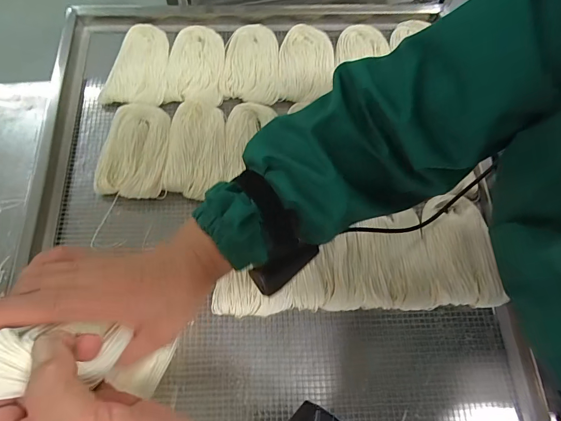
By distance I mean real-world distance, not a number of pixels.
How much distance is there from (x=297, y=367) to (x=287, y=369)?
0.44 inches

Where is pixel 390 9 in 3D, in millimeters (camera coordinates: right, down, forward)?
(360, -666, 1214)

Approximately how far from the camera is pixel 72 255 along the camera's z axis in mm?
282

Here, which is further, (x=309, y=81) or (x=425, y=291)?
(x=309, y=81)

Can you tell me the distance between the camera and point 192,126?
1.620ft

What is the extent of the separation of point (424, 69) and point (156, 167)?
1.092 feet

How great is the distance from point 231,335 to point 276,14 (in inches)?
19.23

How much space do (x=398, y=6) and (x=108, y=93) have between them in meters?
1.103

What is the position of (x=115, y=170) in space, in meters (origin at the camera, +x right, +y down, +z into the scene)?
(-0.215, -0.052, 0.459)

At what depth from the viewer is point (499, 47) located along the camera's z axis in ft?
0.806

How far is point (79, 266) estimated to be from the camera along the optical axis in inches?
10.42

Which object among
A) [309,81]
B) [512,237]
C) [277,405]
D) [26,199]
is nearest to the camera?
[512,237]

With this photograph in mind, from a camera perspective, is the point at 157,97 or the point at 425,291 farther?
the point at 157,97

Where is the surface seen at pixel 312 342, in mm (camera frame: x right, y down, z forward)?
(36, 153, 421)

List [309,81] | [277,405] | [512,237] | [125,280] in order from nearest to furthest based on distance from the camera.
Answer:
[125,280], [512,237], [277,405], [309,81]

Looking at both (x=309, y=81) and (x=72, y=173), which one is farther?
(x=309, y=81)

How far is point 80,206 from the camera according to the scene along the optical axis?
46.0 cm

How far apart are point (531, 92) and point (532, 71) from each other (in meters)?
0.013

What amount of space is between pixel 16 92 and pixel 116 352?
502 millimetres

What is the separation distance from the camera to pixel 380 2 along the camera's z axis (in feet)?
3.951

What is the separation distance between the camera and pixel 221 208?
0.294 meters

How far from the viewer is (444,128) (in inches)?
10.86

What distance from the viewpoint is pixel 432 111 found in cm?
27.8
